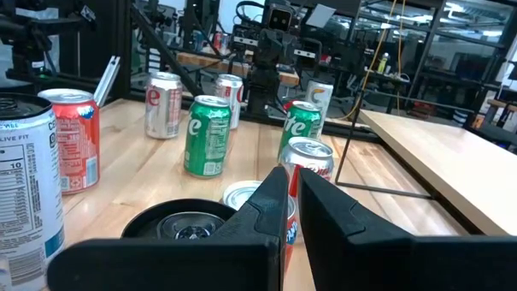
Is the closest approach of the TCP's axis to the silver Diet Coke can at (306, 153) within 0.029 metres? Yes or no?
No
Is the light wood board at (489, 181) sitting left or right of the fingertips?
right
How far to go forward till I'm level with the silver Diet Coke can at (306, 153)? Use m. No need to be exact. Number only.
0.18
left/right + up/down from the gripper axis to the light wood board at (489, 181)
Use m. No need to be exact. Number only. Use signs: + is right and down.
(0.20, 0.08)
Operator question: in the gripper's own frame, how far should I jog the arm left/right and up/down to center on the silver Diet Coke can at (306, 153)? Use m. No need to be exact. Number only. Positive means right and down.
(0.02, 0.07)
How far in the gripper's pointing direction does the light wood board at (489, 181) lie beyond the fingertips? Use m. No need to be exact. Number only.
0.14
